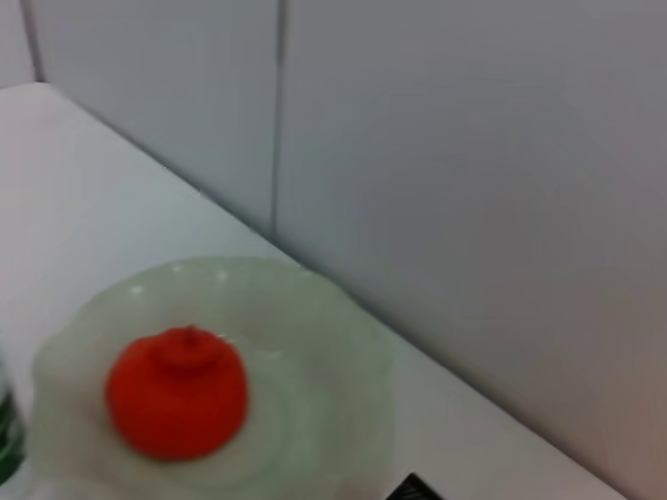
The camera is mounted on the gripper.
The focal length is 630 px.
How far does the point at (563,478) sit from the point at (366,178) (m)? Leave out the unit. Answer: 0.246
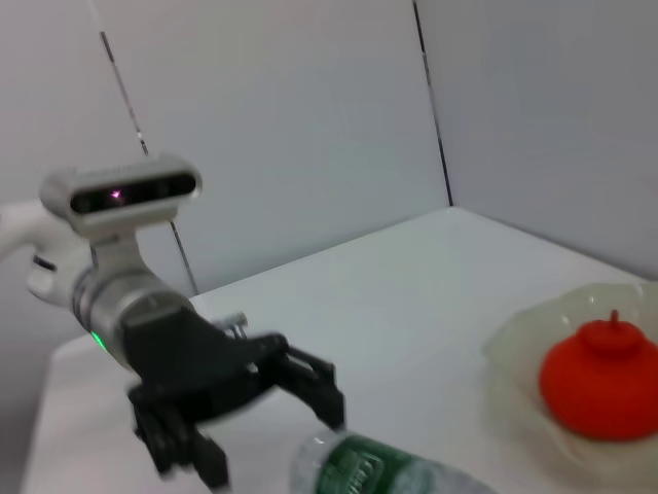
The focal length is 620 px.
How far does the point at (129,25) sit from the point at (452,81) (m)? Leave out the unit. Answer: 0.425
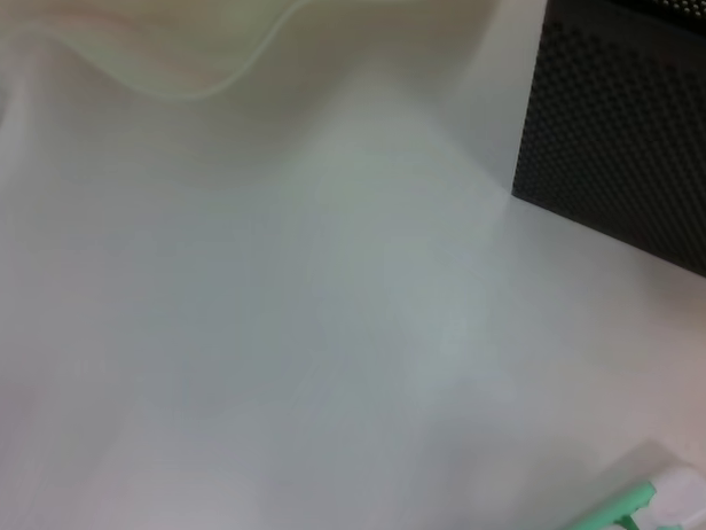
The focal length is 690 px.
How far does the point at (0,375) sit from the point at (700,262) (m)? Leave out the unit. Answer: 0.219
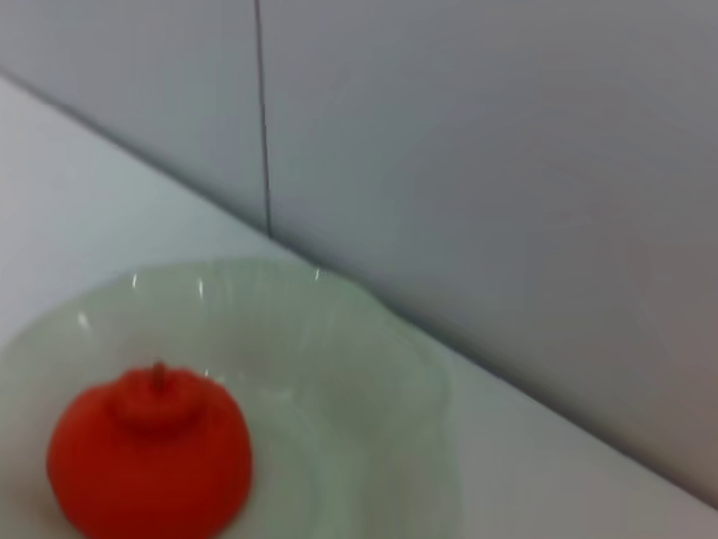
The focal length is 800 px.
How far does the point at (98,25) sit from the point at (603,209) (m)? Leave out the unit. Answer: 0.382
